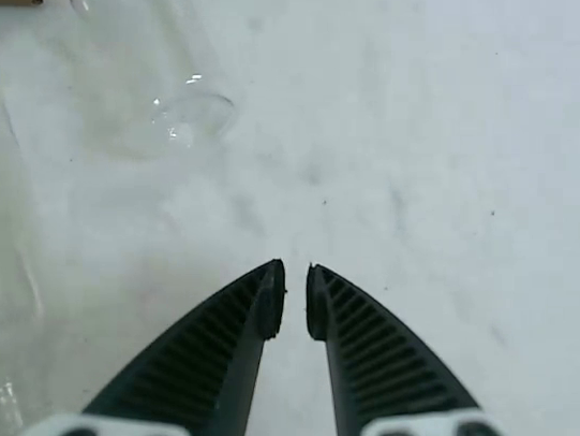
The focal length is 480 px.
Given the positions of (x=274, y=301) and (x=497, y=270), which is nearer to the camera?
(x=274, y=301)

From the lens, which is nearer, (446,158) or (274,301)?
(274,301)

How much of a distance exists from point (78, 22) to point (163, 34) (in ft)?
0.123

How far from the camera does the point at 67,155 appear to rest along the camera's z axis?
20.5 centimetres

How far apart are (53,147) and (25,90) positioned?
3.0 cm

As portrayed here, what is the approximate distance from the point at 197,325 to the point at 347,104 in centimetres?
15.2

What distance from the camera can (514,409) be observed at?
19.2cm

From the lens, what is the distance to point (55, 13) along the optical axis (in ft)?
0.739

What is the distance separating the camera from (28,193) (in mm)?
198

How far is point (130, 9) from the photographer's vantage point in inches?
9.04

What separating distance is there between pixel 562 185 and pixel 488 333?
0.086 metres

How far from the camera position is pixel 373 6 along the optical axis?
0.251 meters

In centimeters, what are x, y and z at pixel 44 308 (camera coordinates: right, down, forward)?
(-9.1, 3.4, 18.5)

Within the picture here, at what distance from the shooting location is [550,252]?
0.711 feet

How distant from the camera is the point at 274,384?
0.611 ft

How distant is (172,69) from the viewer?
223 millimetres

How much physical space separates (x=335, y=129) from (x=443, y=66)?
0.238 ft

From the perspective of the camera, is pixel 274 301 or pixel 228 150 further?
pixel 228 150

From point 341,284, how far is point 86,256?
0.112 meters

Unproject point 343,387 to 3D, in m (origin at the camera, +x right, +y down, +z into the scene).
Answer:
(0.011, 0.035, 0.098)

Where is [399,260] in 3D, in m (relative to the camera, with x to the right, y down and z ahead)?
(0.047, 0.018, 0.205)
